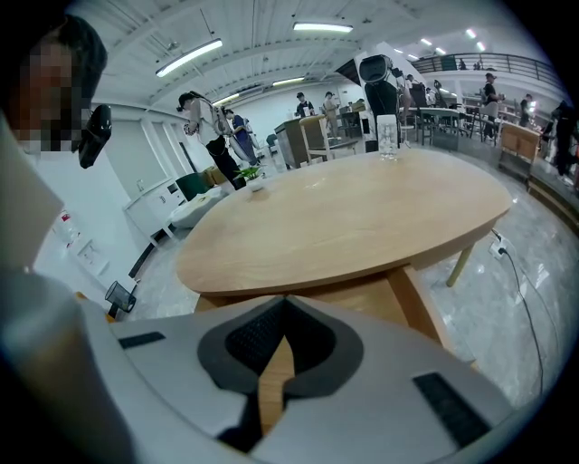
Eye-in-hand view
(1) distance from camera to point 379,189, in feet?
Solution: 0.9
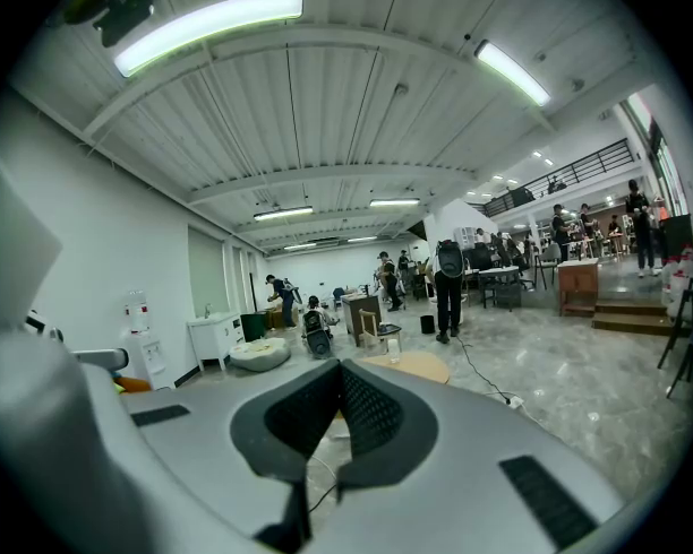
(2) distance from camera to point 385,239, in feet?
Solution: 17.1
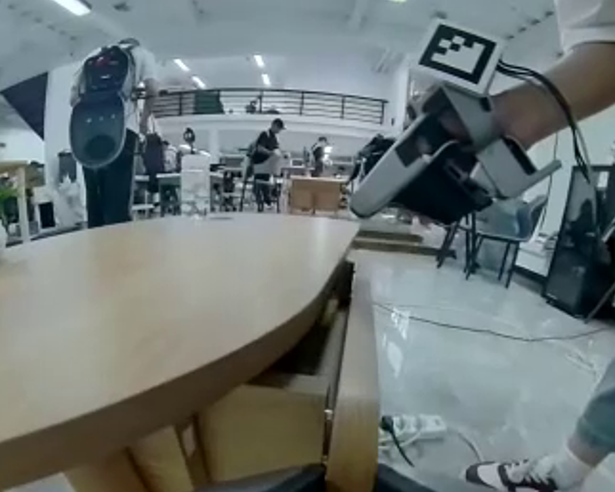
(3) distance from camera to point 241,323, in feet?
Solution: 0.4
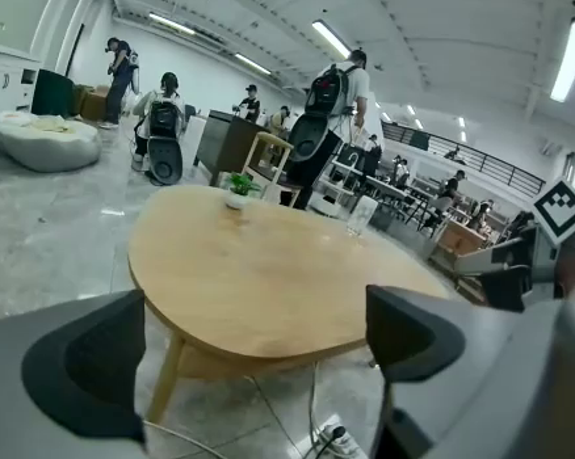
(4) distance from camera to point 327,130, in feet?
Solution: 4.8
